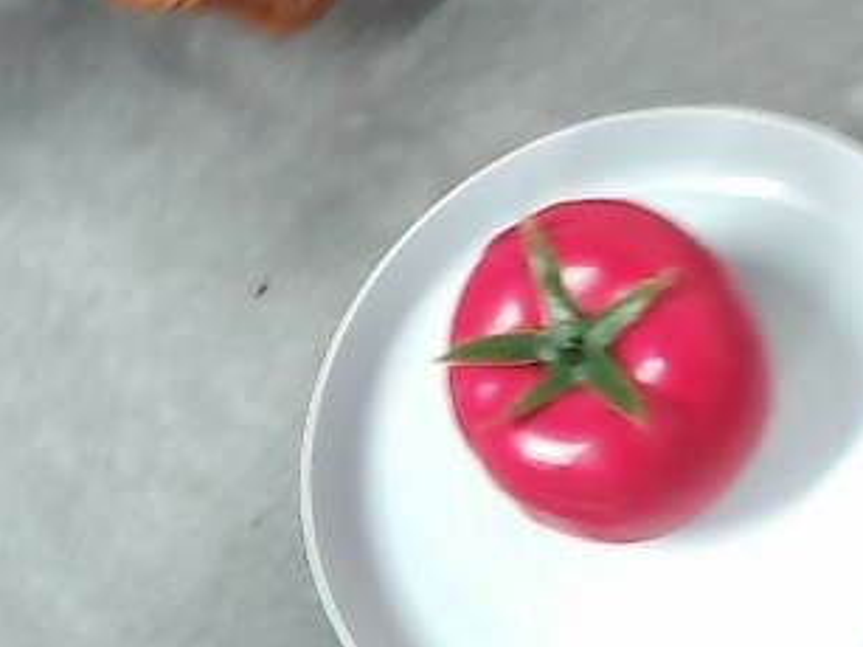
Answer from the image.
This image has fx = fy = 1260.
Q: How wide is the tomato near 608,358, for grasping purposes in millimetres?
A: around 70 mm
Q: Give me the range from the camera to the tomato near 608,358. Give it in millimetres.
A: around 277 mm
